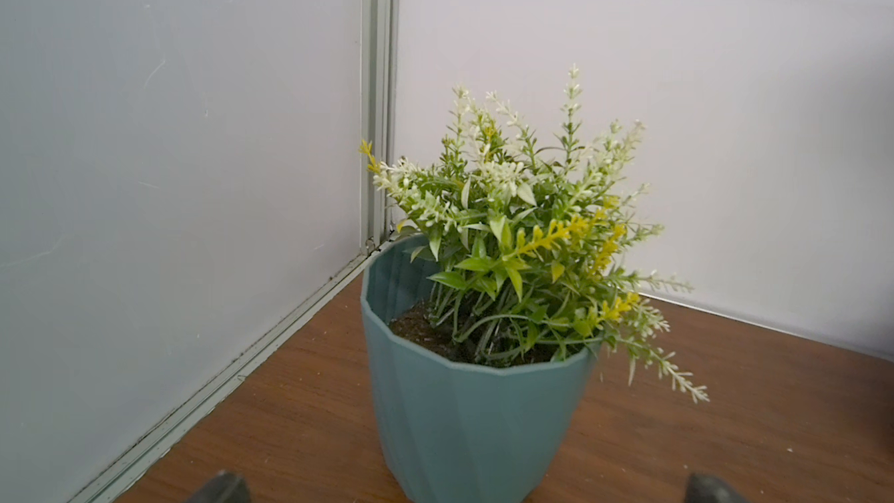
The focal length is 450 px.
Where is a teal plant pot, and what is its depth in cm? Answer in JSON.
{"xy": [474, 425], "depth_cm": 21.0}
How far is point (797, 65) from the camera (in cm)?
40.2
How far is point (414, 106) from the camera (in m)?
0.545
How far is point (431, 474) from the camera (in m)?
0.236
